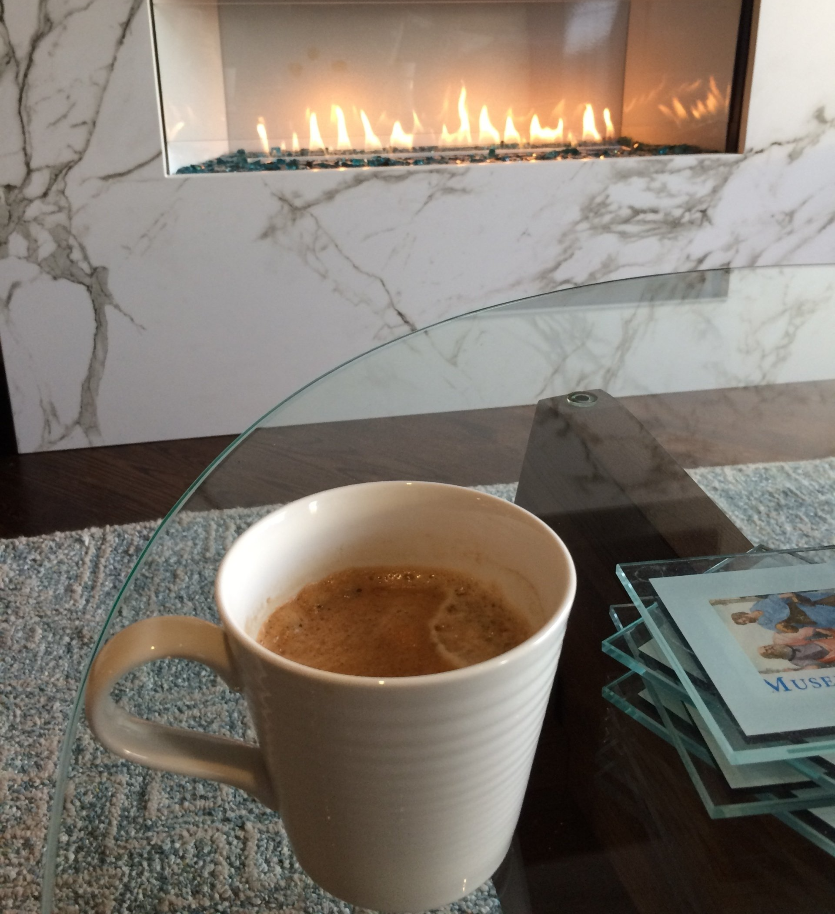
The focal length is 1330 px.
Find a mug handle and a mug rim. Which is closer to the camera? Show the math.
Mug handle: at (161, 735), depth ≈ 36.3 cm
Mug rim: at (398, 680), depth ≈ 31.4 cm
Comparison: 31.4 < 36.3
Closer to the camera: mug rim
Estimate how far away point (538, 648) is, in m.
0.330
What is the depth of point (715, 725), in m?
0.418
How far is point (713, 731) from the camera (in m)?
0.418
